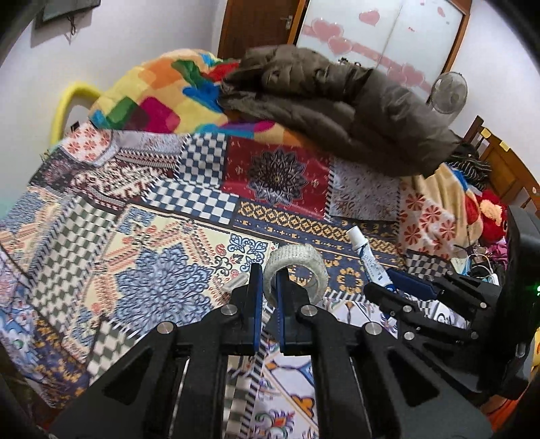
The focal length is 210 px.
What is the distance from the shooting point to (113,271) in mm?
206

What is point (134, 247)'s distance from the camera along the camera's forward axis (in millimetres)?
234

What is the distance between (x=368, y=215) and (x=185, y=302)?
34.9cm

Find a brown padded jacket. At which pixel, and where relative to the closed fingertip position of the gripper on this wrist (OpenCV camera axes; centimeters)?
(338, 101), offset (12.3, -24.4, 18.9)

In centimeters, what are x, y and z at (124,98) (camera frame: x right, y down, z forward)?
(-41.3, -33.6, 40.2)

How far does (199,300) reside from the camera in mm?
214

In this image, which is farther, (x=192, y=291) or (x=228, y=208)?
(x=228, y=208)

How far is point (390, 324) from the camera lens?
0.230 m

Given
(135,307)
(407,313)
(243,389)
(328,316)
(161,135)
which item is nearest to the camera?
(328,316)

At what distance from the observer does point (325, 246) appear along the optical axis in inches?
11.63

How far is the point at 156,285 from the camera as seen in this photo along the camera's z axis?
21.1 cm

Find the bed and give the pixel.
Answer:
[189, 209]

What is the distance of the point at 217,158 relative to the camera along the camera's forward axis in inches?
14.89

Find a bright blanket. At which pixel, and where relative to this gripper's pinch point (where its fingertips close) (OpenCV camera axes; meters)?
[152,98], offset (-0.309, -0.348, 0.283)

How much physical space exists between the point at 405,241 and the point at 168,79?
71.9 centimetres

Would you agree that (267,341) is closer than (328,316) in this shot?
No

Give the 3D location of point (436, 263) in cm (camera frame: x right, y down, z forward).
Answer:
(35.0, 9.7, 32.4)

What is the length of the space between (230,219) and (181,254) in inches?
3.37

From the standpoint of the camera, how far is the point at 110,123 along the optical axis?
0.398m

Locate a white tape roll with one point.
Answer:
(297,275)

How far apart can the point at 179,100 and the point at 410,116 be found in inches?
20.31
